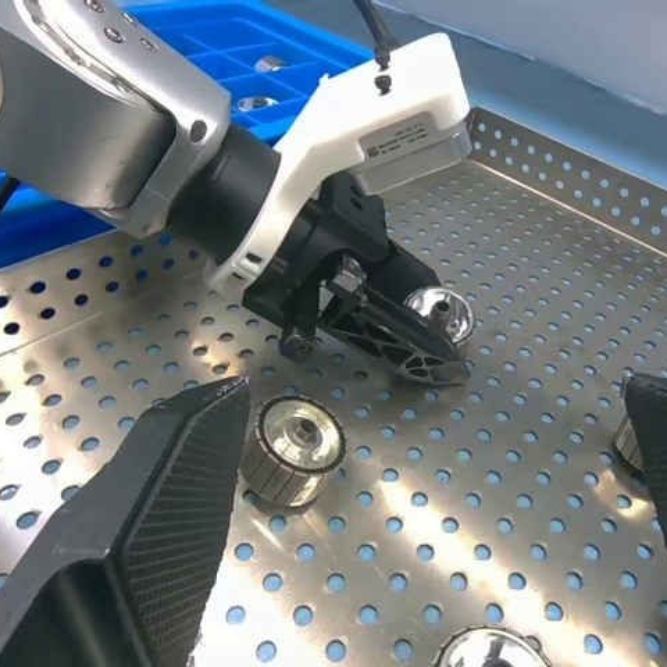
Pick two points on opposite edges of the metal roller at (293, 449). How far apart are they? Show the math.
Actual span ≈ 4.5 cm
Endpoints: (268, 501), (317, 403)
Apparent span = √((317 − 268)² + (501 − 403)²) = 110 px
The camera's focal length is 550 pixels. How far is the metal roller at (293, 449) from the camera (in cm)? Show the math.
Distance from the camera = focal length × actual span ÷ apparent span = 550 × 4.5 ÷ 110 = 22.5 cm
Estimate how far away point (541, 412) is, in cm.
29.1
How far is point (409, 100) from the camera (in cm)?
17.9
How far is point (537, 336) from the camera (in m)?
0.337
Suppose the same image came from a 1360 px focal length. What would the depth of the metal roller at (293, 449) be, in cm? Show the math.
Distance from the camera = focal length × actual span ÷ apparent span = 1360 × 4.5 ÷ 110 = 55.6 cm
